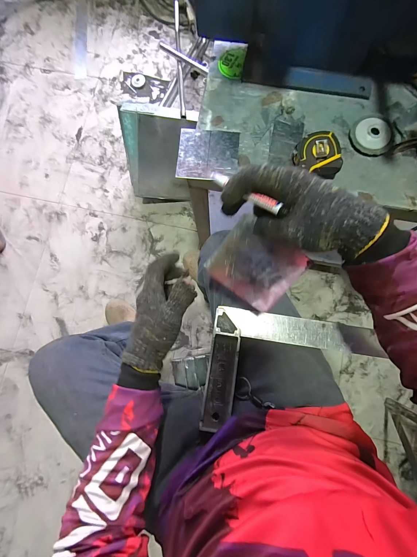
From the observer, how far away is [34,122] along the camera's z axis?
3.445 feet

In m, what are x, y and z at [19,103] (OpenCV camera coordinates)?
(-0.787, -0.725, 1.058)

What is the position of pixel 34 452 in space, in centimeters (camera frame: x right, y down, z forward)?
(-61.1, 60.9, 89.4)

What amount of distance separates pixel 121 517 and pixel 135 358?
170 mm

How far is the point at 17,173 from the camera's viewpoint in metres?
1.03

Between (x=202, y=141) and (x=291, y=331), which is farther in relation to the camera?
(x=202, y=141)

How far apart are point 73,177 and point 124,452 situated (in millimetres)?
1043

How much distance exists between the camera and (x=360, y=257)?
0.870ft

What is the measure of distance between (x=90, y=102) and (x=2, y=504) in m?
1.52

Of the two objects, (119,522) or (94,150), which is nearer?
(119,522)

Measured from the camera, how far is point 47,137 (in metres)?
1.04

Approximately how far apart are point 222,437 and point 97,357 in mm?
272

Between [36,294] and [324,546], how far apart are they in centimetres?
107.4

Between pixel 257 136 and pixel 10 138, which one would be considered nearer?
pixel 257 136

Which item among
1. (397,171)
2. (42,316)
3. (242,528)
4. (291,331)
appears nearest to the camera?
(242,528)

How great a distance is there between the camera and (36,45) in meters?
1.09

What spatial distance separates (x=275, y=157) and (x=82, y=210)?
0.84m

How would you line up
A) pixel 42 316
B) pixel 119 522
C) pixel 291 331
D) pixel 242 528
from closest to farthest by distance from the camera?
pixel 242 528 < pixel 119 522 < pixel 291 331 < pixel 42 316

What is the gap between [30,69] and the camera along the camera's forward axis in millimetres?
1077

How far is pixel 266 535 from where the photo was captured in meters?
0.23

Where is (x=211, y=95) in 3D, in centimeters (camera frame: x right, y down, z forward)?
(0.5, -34.3, 47.7)

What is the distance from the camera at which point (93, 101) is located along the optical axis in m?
1.06

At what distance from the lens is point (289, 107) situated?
1.560ft
